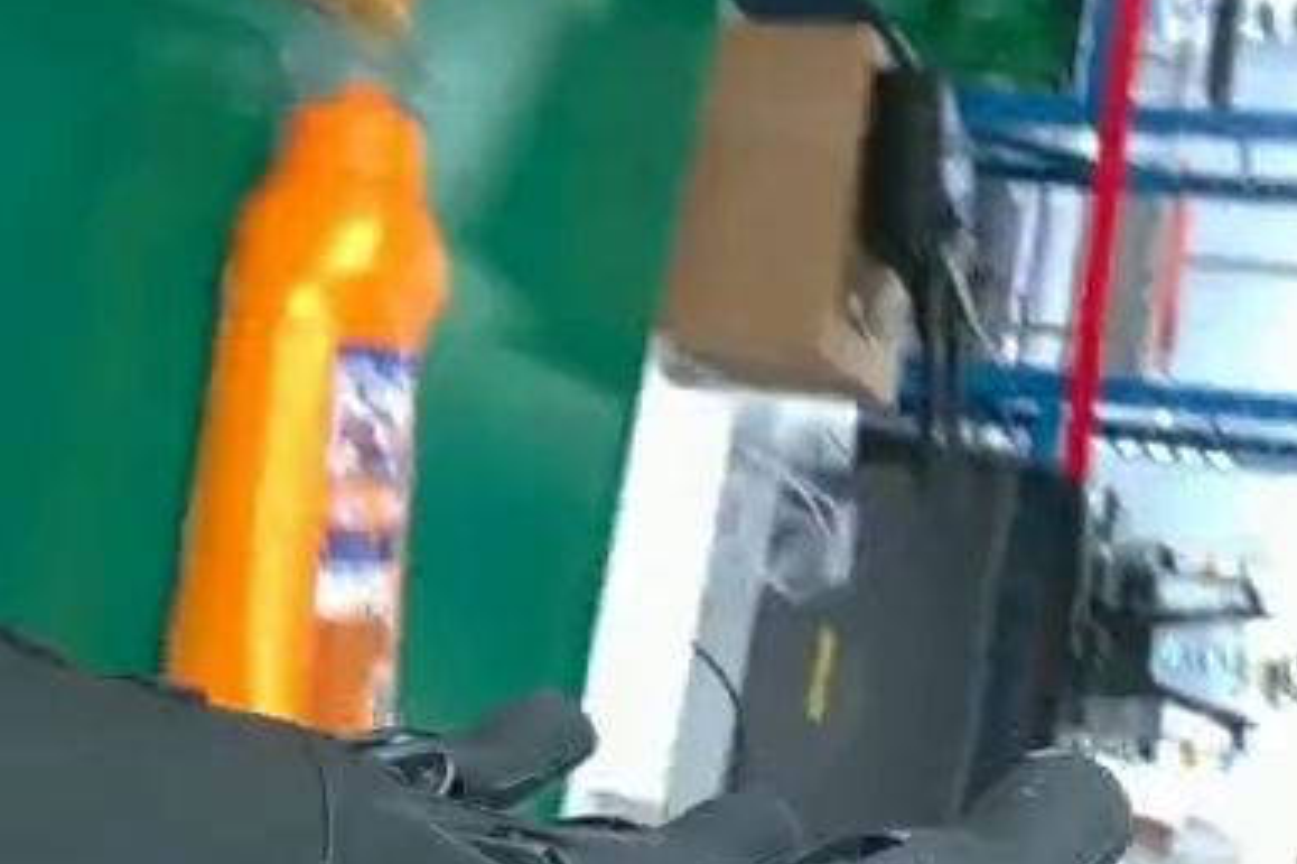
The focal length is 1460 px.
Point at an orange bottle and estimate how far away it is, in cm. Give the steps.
Location: (334, 290)
Edge pixels: (211, 390), (414, 416)
Size in pixels = sqrt((414 - 211)^2 + (416 - 390)^2) = 205 px
True size: about 7.0 cm
Depth = focal length * true size / size in pixels = 1460 * 7.0 / 205 = 49.9 cm
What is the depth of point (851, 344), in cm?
94.0
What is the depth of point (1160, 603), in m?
3.965
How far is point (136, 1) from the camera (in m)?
0.471
